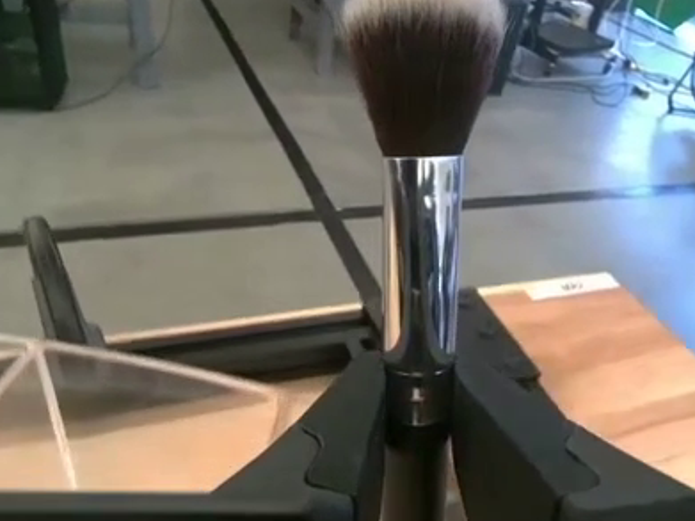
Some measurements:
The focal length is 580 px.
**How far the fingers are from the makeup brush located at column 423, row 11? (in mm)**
62 mm

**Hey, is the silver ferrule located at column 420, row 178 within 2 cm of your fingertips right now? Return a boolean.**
False

